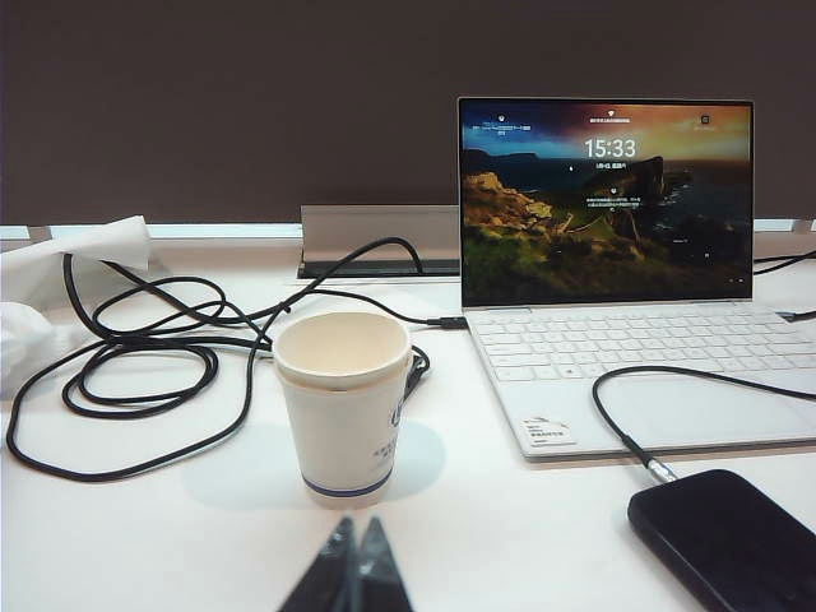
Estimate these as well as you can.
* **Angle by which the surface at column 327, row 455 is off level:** 83 deg
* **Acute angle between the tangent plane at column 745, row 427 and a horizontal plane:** 2 deg
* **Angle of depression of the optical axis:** 25 deg
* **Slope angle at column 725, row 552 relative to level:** 2 deg
